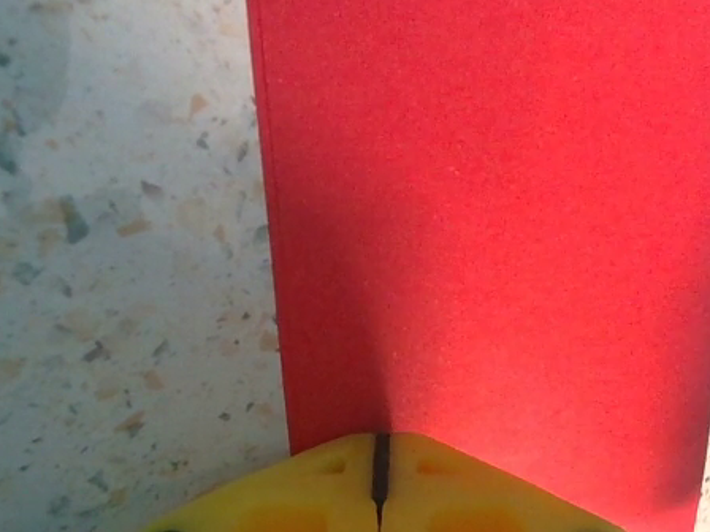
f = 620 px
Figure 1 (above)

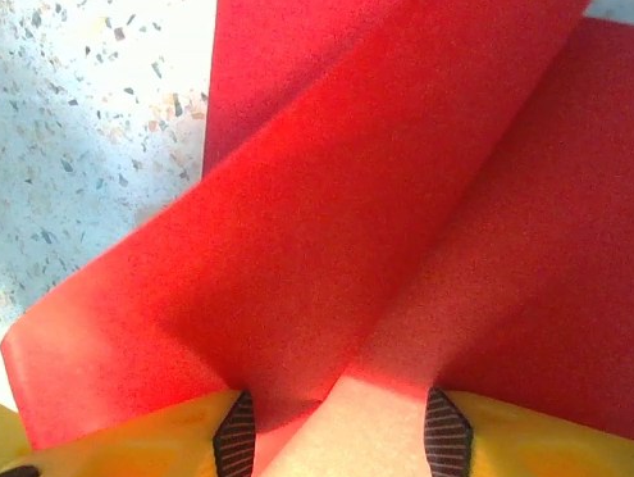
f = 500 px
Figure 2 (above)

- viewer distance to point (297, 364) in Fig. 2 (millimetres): 94
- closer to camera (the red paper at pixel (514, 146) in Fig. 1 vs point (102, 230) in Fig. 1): point (102, 230) in Fig. 1
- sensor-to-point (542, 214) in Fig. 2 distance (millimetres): 71
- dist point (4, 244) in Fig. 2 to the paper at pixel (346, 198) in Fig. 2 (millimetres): 131
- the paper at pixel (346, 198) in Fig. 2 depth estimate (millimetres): 78
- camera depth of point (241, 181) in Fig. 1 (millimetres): 68
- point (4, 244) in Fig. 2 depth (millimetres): 159
